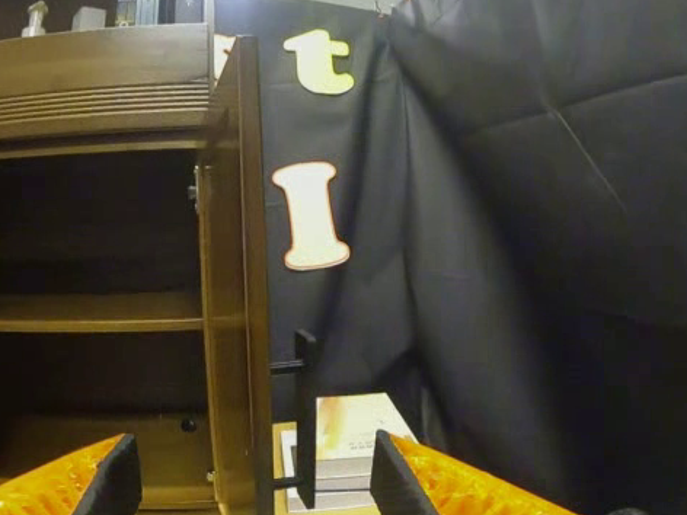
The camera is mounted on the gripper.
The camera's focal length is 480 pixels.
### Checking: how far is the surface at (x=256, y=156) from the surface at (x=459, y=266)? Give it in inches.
Roughly 38.5 inches.

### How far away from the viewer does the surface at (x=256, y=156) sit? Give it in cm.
Roughly 22.3 centimeters.

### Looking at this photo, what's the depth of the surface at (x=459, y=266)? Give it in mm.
Roughly 1140 millimeters.

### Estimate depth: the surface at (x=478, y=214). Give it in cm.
Roughly 107.6 centimeters.

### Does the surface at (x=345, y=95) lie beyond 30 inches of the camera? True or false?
True.

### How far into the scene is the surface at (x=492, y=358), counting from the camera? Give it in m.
Roughly 1.016 meters.

